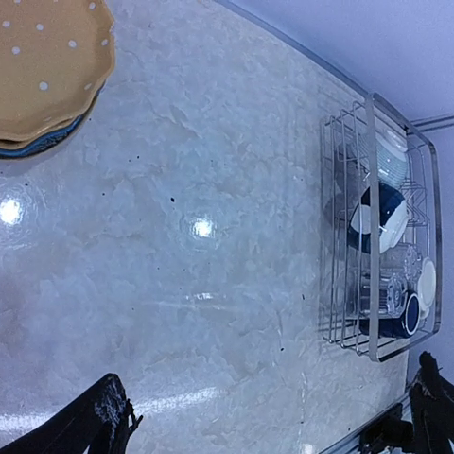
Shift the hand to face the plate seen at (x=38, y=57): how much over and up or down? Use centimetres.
Left 17.6 cm, up 12.0 cm.
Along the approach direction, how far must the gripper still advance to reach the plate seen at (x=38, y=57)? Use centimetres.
17.2 cm.
